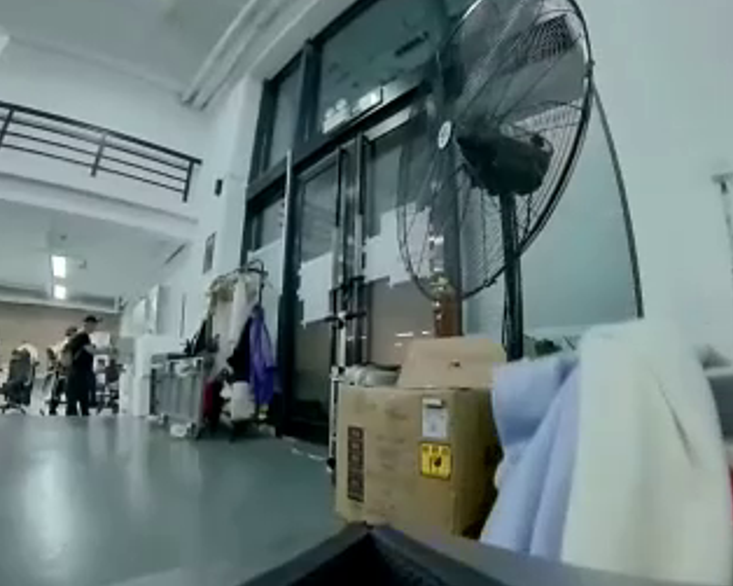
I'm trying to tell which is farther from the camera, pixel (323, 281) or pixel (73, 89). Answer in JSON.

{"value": "pixel (73, 89)"}

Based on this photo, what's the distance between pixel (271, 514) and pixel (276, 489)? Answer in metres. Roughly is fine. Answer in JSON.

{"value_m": 0.3}

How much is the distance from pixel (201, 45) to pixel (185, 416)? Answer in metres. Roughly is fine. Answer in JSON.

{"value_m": 5.3}

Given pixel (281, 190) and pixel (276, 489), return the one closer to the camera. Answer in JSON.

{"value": "pixel (276, 489)"}

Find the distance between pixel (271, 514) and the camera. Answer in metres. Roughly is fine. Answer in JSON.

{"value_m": 1.1}

